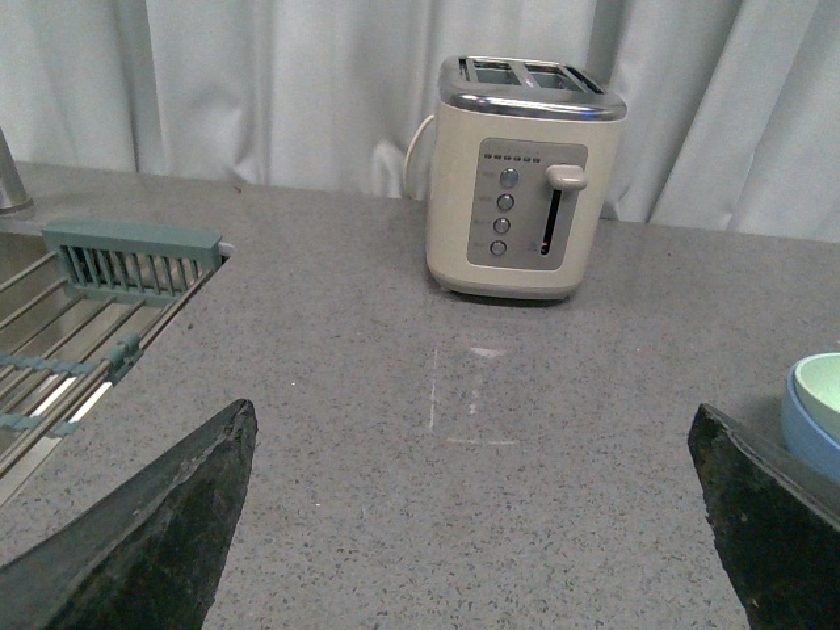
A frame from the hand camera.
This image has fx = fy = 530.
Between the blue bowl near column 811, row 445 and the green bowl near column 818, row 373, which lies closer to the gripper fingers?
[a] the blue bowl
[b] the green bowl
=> [a] the blue bowl
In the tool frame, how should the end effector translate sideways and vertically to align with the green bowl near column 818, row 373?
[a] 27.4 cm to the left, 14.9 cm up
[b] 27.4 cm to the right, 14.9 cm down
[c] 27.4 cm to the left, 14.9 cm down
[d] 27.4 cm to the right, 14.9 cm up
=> [b] 27.4 cm to the right, 14.9 cm down
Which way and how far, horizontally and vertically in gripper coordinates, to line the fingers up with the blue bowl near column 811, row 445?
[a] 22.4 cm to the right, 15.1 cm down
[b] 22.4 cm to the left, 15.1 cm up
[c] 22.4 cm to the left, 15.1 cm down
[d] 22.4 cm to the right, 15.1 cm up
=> [a] 22.4 cm to the right, 15.1 cm down
